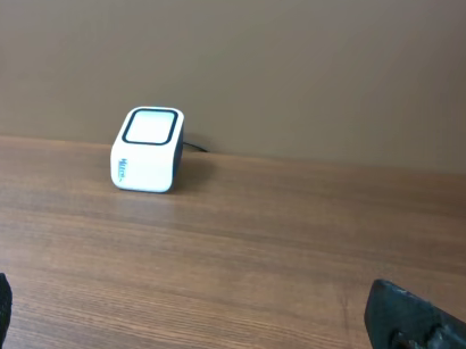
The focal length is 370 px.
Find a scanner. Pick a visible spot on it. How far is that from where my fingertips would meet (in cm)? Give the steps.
Where the fingertips would meet: pixel (188, 296), depth ~ 9.5 cm
Scanner: pixel (147, 148), depth ~ 50.5 cm
Forward = object depth - fingertip depth = 50.5 - 9.5 = 41.0 cm
Right of the fingertips ~ -5.7 cm
Down from the fingertips ~ -5.2 cm
Straight-line distance = sqrt(forward**2 + right**2 + down**2) = sqrt(41.0**2 + (-5.7)**2 + (-5.2)**2) = 41.7 cm
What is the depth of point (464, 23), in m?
0.49
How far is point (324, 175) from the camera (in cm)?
56.0
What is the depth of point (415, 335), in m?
0.07
